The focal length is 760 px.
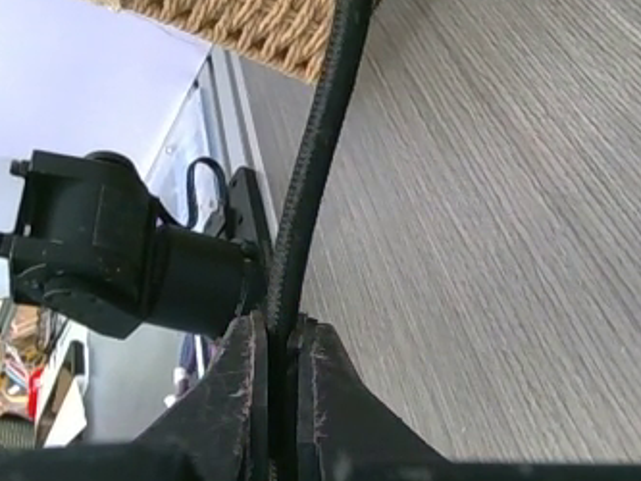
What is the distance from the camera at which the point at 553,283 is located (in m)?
0.264

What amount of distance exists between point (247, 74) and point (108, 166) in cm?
21.5

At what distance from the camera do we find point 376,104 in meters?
0.410

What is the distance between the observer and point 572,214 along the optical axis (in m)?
0.265

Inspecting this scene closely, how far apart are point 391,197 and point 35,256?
182mm

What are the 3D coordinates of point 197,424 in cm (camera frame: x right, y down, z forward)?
(-1.5, 2.2, 9.0)

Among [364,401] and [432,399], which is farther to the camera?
[432,399]

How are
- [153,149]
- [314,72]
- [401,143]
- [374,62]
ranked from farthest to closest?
[153,149]
[314,72]
[374,62]
[401,143]

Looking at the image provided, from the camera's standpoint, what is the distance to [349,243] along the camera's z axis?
395mm

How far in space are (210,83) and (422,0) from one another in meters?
0.325

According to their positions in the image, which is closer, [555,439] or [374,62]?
[555,439]

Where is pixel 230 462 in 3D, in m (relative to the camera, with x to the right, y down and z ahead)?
(-0.009, 0.023, 0.078)

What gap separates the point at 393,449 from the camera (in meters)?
0.083

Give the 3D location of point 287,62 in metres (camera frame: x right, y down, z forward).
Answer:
(-0.020, -0.105, 0.447)

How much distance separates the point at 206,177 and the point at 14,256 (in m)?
0.253

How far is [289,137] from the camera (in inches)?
19.52

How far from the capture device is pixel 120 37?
2.224 feet

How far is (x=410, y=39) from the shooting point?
0.395 m

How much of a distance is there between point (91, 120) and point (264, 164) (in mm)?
284

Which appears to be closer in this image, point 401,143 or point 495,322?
point 495,322

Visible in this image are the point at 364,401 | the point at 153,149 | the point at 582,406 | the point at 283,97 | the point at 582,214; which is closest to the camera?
the point at 364,401

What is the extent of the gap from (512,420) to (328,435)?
7.56 inches

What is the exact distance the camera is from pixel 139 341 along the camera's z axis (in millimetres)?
671
